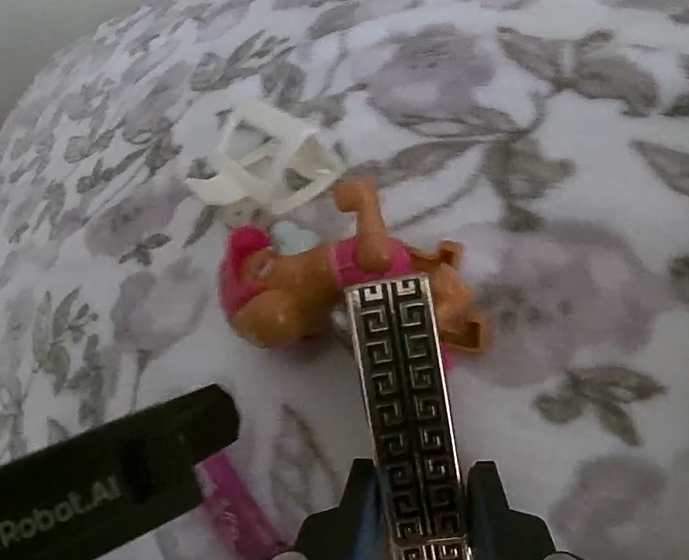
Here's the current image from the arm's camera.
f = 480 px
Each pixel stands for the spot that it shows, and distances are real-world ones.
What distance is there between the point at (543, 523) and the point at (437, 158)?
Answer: Roughly 13.1 centimetres
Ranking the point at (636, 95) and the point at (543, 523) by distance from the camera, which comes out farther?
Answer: The point at (636, 95)
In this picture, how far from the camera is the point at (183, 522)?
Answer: Roughly 15.6 centimetres
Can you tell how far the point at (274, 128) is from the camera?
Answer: Roughly 17.8 centimetres
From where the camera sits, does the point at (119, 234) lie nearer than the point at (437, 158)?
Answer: No
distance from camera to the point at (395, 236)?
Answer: Roughly 16.6 centimetres
